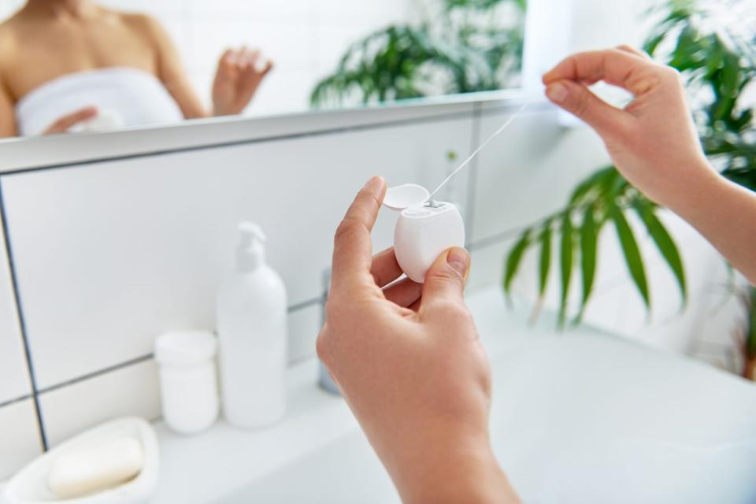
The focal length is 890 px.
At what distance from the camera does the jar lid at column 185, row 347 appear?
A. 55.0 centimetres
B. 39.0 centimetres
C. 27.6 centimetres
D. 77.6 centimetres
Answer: D
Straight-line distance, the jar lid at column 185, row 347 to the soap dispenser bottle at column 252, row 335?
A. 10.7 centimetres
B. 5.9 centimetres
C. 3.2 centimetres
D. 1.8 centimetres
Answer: B
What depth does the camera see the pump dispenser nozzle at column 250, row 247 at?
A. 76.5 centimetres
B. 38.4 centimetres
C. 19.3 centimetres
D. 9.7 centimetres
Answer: A
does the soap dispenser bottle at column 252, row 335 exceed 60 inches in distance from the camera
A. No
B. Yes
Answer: A
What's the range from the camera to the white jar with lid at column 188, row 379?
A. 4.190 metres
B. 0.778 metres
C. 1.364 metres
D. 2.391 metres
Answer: B
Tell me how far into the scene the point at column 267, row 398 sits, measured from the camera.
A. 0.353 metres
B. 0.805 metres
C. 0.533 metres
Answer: B
